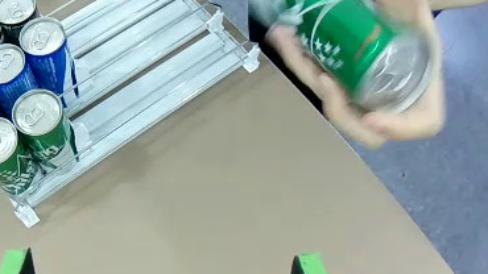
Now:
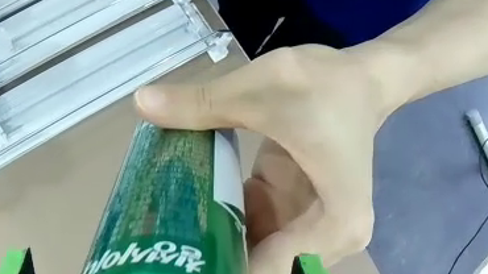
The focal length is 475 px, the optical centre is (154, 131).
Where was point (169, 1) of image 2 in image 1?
[206, 32]
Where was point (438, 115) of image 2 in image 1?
[469, 131]
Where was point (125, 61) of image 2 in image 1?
[180, 78]
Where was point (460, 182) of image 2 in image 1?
out of view
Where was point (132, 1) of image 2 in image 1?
[178, 34]
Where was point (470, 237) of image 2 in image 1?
out of view
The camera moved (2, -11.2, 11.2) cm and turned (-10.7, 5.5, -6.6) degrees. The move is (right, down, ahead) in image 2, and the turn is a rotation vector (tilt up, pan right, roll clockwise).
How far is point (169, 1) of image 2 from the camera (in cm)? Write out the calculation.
Same point in image 1: (206, 32)
Lens distortion: small
Corrected for the turn = (206, 32) rotated by (10.7, -5.5, 6.6) degrees = (179, -60)
Shift in y = -60 - 1 = -61 px
Pixels from centre = -60 - 131 = -191 px
Depth = (focal length * move down - pixels from centre * move ahead) / shift = (475 * (-11.2) - (-191) * 11.2) / (-61) = (-5320 - (-2139.2)) / (-61) = -3180.8 / (-61) = 52.1 cm
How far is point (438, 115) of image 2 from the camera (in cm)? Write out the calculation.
Same point in image 1: (469, 131)
Lens distortion: too large to triangulate
Depth ≈ 155.7 cm
